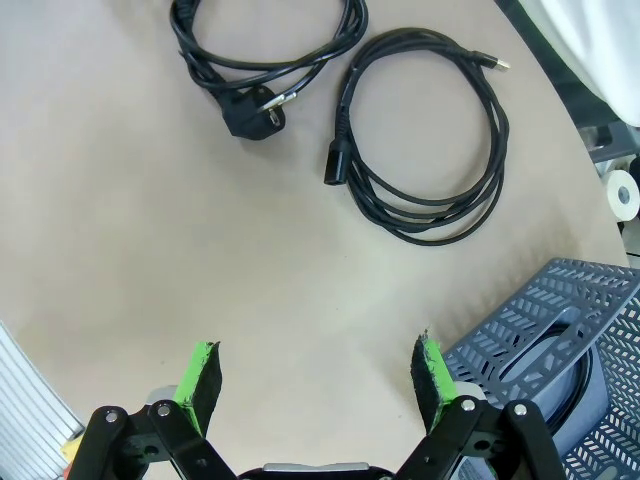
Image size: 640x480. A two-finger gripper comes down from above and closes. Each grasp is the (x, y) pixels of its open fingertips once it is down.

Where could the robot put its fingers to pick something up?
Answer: [[450, 180], [474, 244]]

